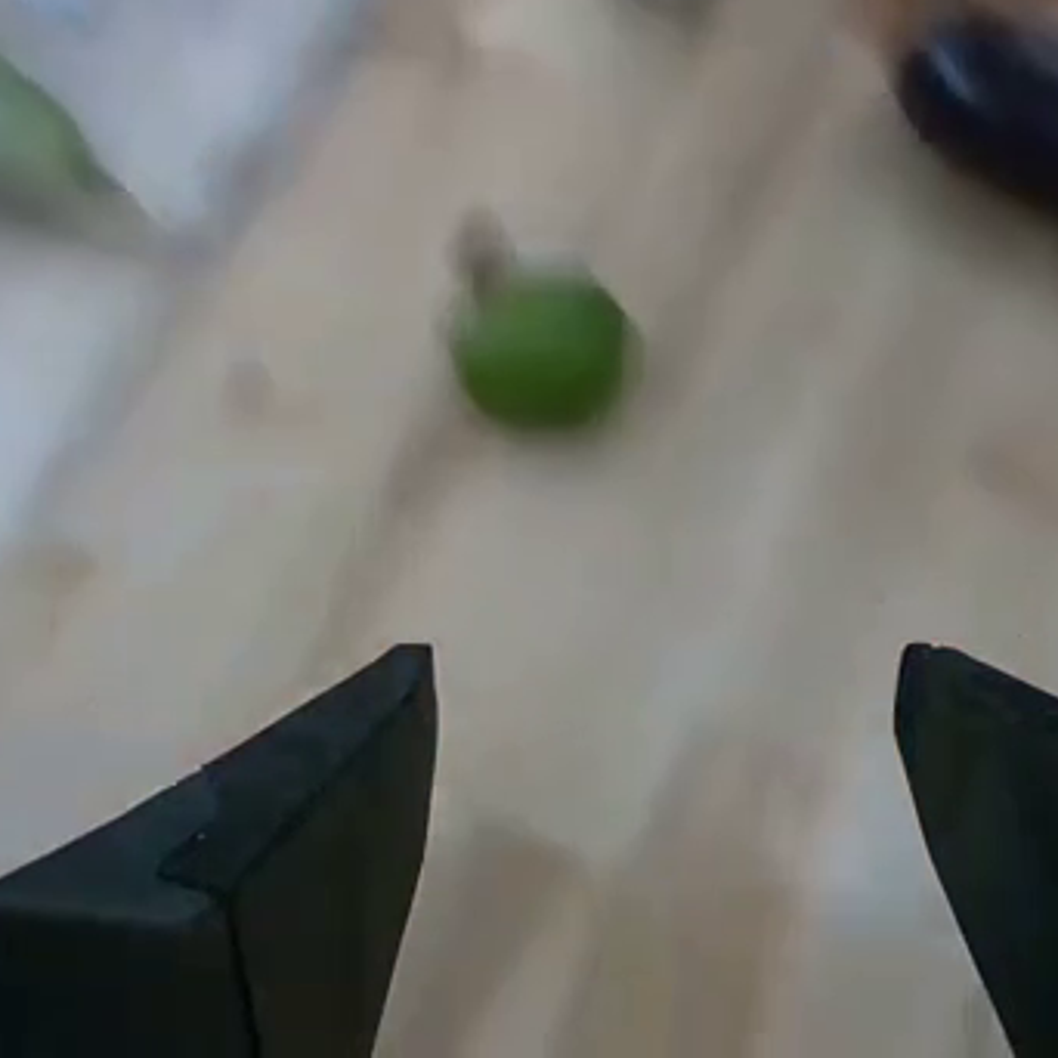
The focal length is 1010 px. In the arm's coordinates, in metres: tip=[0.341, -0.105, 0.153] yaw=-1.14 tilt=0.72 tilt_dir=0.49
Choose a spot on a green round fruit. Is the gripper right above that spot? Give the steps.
Green round fruit: at (542, 344)
Where the gripper would land: (655, 807)
Error right in the picture ~ -0.028 m
Error up in the picture ~ 0.119 m
Picture right, in the arm's axes = (cos(yaw), sin(yaw)) = (cos(-1.14), sin(-1.14)) = (0.418, -0.909)
Picture up, in the arm's axes = (-sin(yaw), cos(yaw)) = (0.909, 0.418)
Move = error right * picture right + error up * picture up = -0.028 * (0.418, -0.909) + 0.119 * (0.909, 0.418) = (0.096, 0.075) m
New position = tip + move = (0.341, -0.105) + (0.096, 0.075) = (0.437, -0.030) m
Length of the move = sqrt(0.096**2 + 0.075**2) = 0.122 m
Lined up (within 0.02 m)? 0.122 >= 0.02, so no
